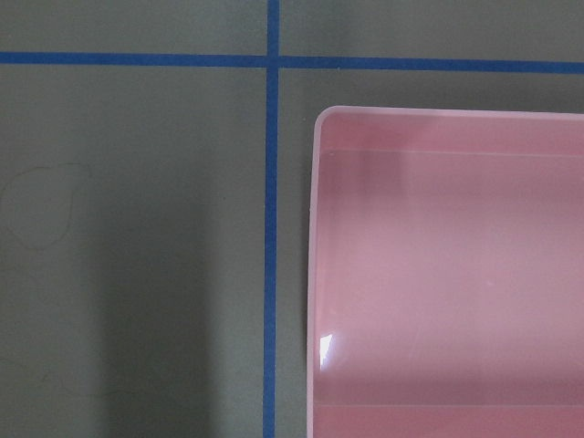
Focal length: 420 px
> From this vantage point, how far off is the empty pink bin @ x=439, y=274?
36.0 cm
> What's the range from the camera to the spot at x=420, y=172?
36.0 cm
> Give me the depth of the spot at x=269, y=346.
36.2 cm
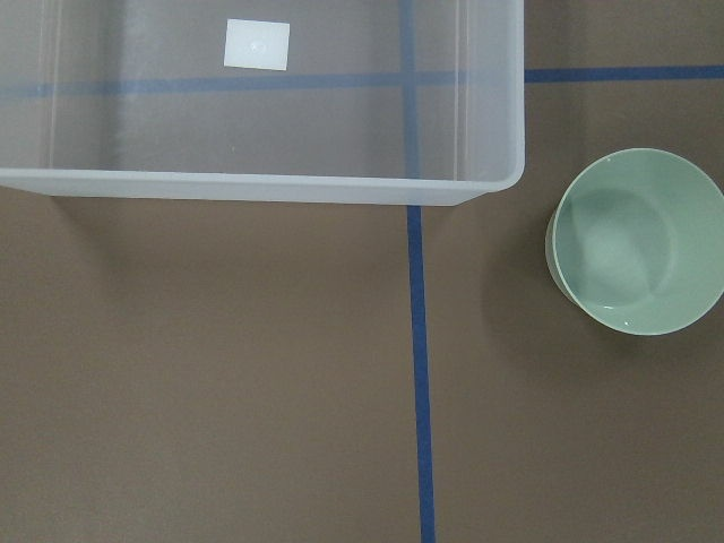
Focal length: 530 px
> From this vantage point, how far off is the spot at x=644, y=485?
37.4 cm
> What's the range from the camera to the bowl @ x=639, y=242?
38.1 cm
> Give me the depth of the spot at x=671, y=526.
37.3 cm
